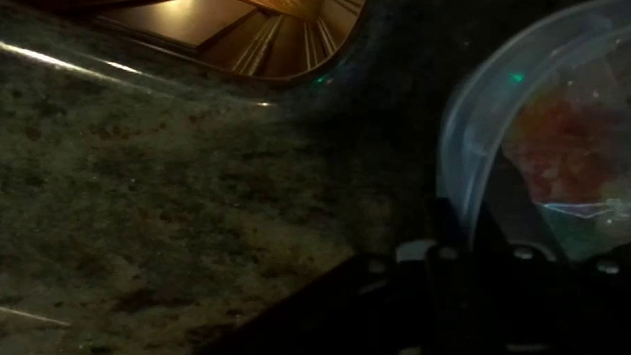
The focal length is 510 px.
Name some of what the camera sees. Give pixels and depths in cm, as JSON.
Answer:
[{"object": "plastic tub", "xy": [489, 90], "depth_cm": 15.4}]

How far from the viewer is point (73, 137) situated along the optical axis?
0.241 meters

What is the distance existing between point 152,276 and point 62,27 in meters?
0.125

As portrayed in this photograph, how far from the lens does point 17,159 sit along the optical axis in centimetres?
24.5

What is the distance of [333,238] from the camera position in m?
0.265

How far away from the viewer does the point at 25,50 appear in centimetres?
22.8

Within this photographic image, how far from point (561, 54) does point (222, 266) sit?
0.626ft

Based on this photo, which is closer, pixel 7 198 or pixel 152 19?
pixel 7 198

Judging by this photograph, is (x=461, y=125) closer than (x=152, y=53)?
Yes

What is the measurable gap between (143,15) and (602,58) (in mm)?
422

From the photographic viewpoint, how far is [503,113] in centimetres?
15.2

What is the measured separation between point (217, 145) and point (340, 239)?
7.9 cm

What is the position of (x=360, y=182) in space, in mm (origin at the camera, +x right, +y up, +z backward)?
(23, -3, -254)

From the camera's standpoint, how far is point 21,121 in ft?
0.782

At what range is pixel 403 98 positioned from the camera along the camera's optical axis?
0.239 meters

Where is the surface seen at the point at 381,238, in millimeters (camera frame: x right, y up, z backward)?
(35, -33, -266)

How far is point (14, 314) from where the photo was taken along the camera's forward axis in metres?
0.275

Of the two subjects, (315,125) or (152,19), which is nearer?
(315,125)
